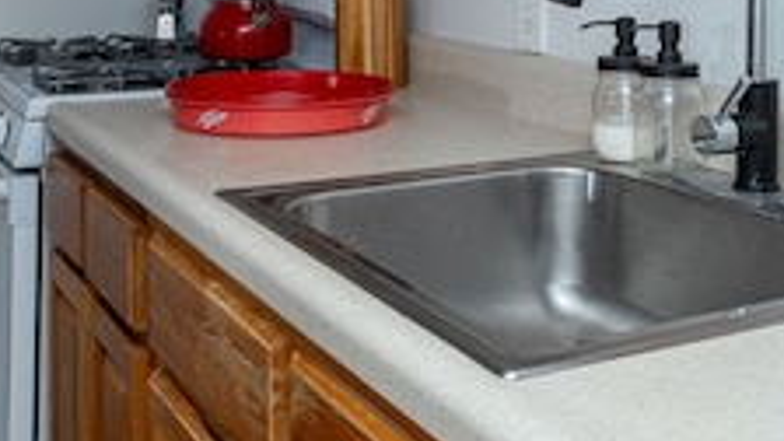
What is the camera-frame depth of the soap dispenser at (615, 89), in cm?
165.1
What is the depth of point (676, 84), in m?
1.65
